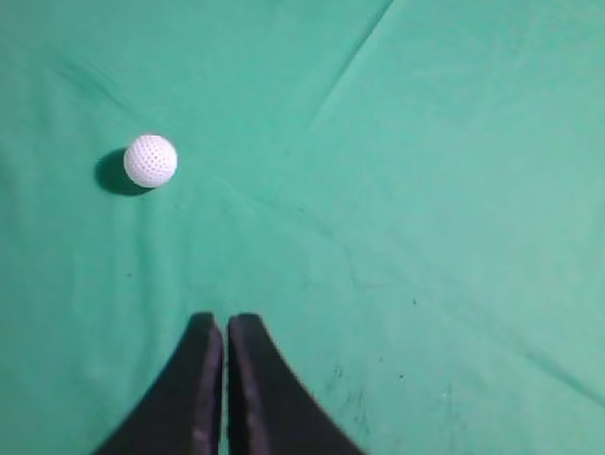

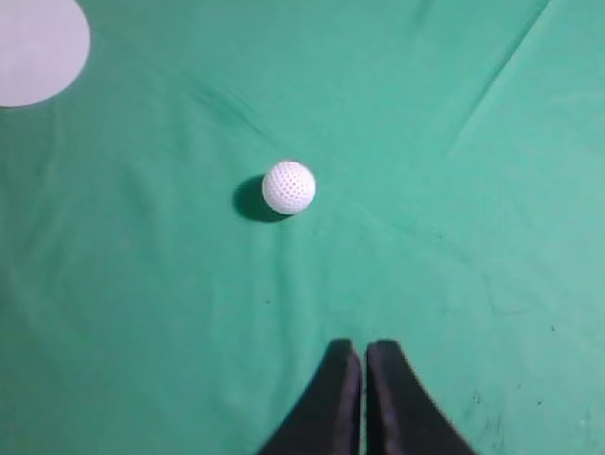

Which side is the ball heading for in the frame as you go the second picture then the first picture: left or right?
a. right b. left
b
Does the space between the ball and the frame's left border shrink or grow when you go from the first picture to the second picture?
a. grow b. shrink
a
